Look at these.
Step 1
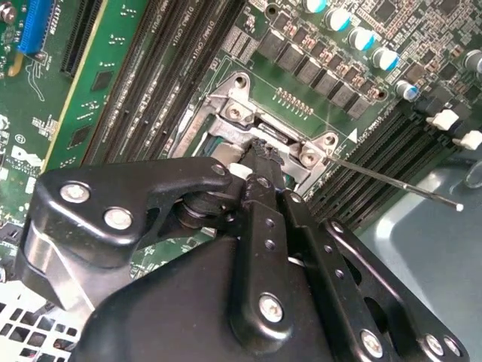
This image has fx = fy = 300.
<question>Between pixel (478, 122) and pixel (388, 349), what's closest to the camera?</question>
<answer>Pixel (388, 349)</answer>
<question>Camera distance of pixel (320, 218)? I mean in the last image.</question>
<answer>0.184m</answer>
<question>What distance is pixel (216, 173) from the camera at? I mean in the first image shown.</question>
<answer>0.109m</answer>
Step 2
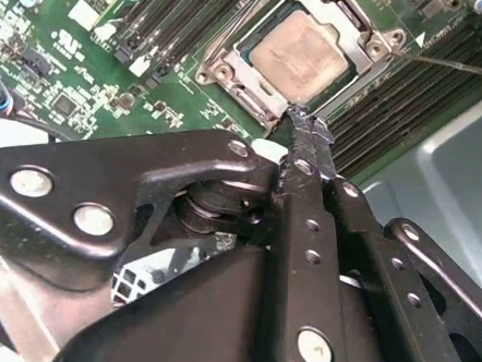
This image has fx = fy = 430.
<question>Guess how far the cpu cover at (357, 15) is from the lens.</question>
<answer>0.218m</answer>
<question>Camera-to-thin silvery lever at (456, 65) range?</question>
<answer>0.224m</answer>
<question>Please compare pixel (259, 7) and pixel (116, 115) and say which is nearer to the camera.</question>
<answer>Pixel (259, 7)</answer>
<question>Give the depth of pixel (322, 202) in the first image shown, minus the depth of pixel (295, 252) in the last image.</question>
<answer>0.096m</answer>
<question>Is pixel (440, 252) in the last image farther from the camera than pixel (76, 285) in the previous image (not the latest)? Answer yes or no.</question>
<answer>Yes</answer>
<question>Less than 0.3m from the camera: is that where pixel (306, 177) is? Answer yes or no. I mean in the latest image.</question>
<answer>Yes</answer>
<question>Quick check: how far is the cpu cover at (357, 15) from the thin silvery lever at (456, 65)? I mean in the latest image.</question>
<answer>0.061m</answer>
